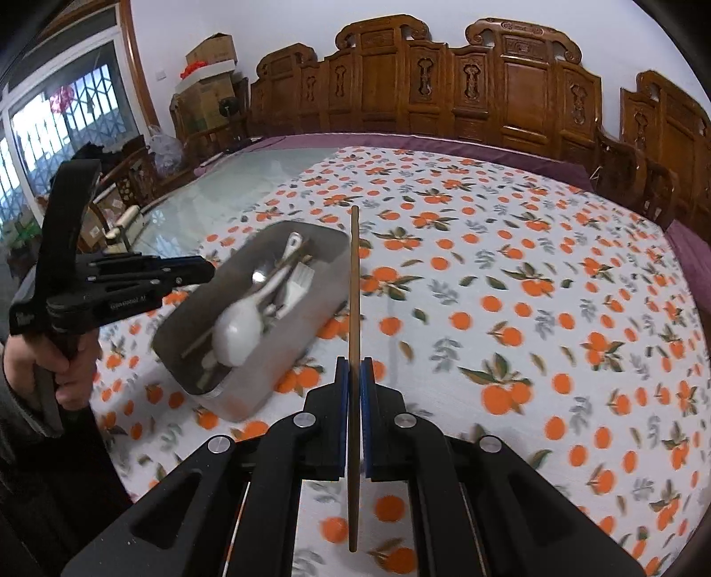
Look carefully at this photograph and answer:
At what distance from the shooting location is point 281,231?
317 mm

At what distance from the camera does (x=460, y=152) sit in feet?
2.862

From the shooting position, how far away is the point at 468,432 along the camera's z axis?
0.173m

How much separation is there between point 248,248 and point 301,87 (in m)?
1.585

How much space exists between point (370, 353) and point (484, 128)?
1172mm

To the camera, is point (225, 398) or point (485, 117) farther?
point (485, 117)

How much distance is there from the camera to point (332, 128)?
52.17 inches

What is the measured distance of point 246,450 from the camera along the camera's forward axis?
69mm

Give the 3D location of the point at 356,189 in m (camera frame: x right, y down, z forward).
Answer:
(0.004, -0.197, 0.462)

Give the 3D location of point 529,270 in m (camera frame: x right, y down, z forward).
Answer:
(0.206, -0.034, 0.272)

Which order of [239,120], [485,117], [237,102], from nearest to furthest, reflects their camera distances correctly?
[485,117] < [237,102] < [239,120]

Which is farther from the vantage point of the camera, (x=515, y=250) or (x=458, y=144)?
(x=458, y=144)

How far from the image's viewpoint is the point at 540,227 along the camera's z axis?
12.84 inches

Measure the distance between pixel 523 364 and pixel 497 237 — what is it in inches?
7.39

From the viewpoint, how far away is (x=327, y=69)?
113.4 centimetres

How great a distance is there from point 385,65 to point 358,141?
48.0cm

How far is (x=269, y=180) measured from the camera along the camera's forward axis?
1.931ft

